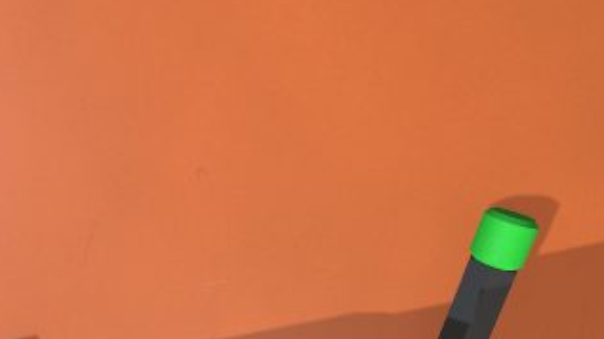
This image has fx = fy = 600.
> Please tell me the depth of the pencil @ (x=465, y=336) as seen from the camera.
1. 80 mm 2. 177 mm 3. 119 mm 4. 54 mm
3
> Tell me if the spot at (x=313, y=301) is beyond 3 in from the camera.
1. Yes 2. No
1
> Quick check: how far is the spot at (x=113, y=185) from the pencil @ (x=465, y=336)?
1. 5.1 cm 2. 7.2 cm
2
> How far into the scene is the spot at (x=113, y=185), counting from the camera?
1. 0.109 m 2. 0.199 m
1
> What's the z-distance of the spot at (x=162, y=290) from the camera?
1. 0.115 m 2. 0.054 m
1
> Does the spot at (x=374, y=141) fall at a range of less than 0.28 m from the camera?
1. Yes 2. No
1
